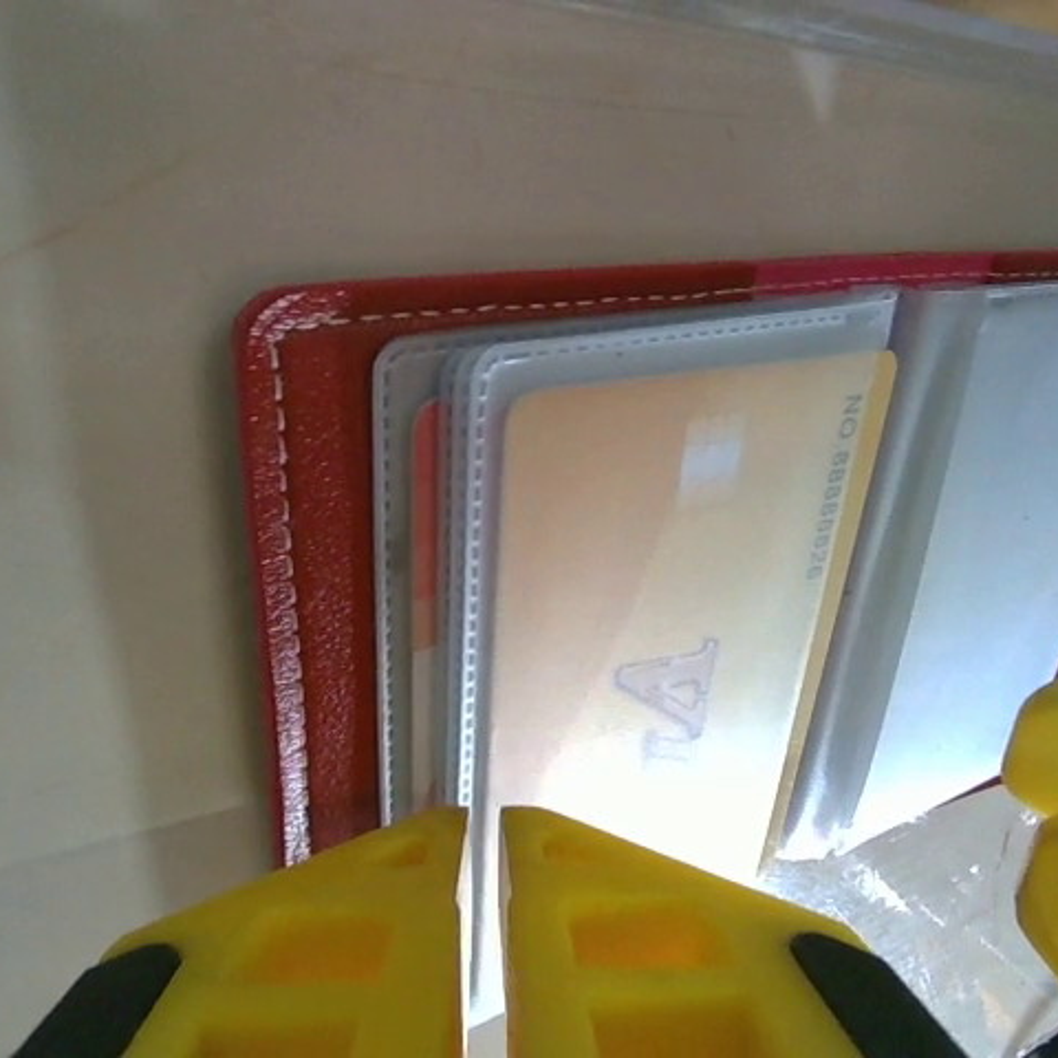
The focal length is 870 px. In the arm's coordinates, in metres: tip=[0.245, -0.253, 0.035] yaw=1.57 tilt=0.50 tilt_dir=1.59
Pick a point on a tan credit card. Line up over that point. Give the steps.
Tan credit card: at (682, 508)
Where the gripper would land: (418, 759)
Offset right in the image ≈ 0.026 m
Offset up in the image ≈ 0.033 m
Image right, in the arm's axes = (cos(yaw), sin(yaw)) = (cos(1.57), sin(1.57)) = (0.001, 1.000)
Image up, in the arm's axes = (-sin(yaw), cos(yaw)) = (-1.000, 0.001)
Move = offset right · image right + offset up · image up = 0.026 · (0.001, 1.000) + 0.033 · (-1.000, 0.001) = (-0.033, 0.026) m
Target = tip + move = (0.245, -0.253) + (-0.033, 0.026) = (0.212, -0.227) m
Distance to move = √((-0.033)² + 0.026²) = 0.042 m
Lined up before the move (within 0.02 m)? 0.042 ≥ 0.02, so no
